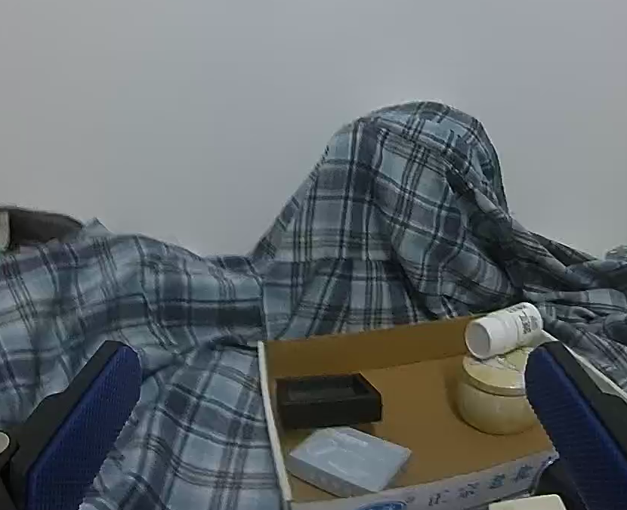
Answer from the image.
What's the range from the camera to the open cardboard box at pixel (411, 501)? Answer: 22.3 centimetres or so.
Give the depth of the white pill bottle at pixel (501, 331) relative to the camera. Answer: Roughly 31.0 centimetres from the viewpoint.
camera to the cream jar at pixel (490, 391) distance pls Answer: Depth: 29.7 centimetres.
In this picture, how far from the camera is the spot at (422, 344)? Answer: It's roughly 40.3 centimetres from the lens.
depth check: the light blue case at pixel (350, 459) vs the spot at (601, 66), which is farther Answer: Looks like the spot at (601, 66).
